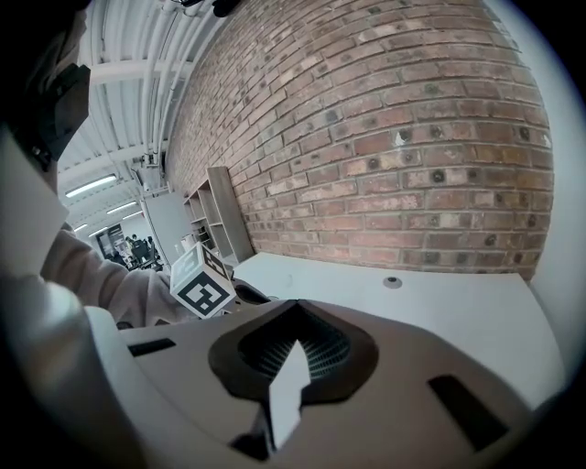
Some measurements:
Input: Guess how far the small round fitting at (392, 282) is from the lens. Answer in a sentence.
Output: The small round fitting at (392, 282) sits 36.5 centimetres from the camera.
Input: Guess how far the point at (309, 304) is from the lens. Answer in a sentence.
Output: The point at (309, 304) sits 9.5 centimetres from the camera.
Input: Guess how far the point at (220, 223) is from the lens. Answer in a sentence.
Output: The point at (220, 223) sits 78.8 centimetres from the camera.
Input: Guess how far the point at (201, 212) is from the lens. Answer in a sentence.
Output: The point at (201, 212) sits 108.0 centimetres from the camera.
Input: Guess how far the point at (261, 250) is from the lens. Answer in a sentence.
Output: The point at (261, 250) sits 86.2 centimetres from the camera.
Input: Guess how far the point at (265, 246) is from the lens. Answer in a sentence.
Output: The point at (265, 246) sits 81.5 centimetres from the camera.
